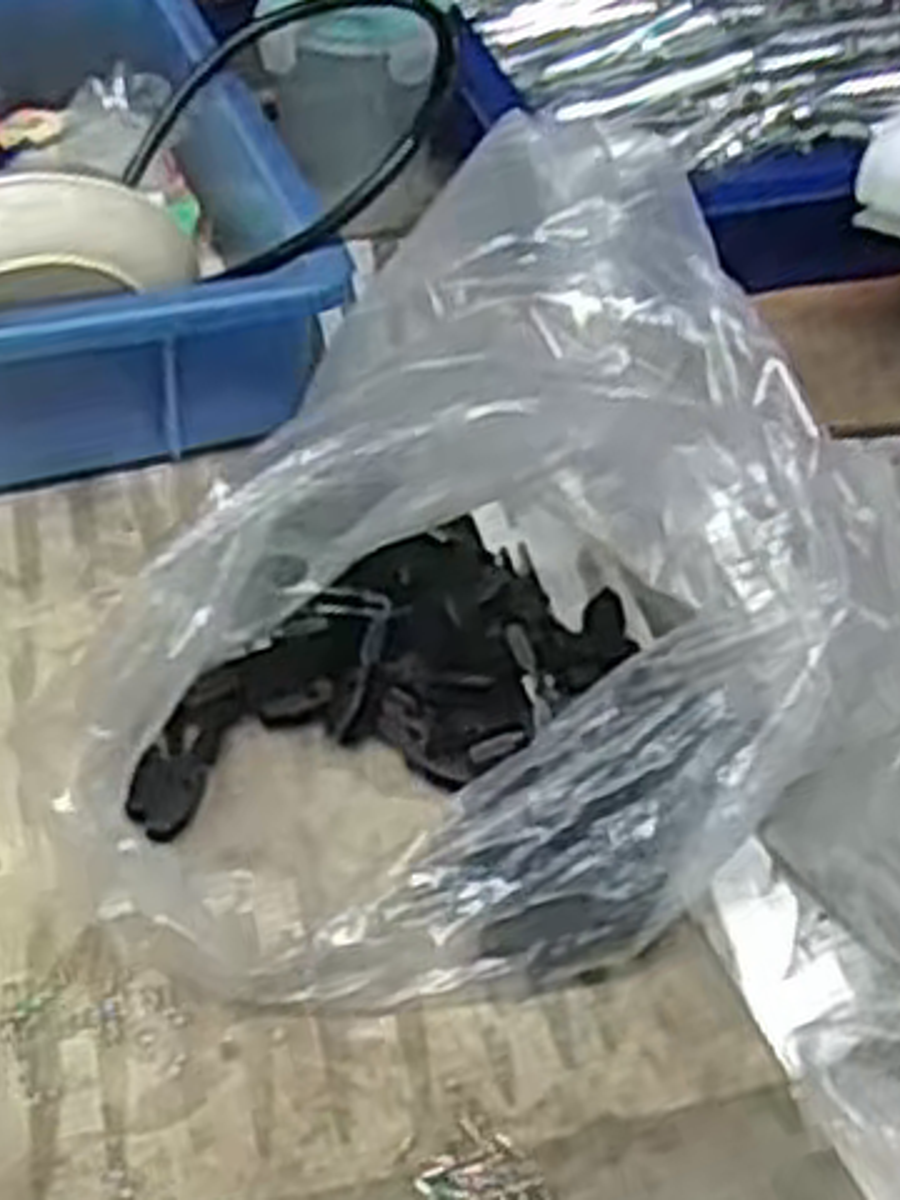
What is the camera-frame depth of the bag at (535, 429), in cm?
52.0
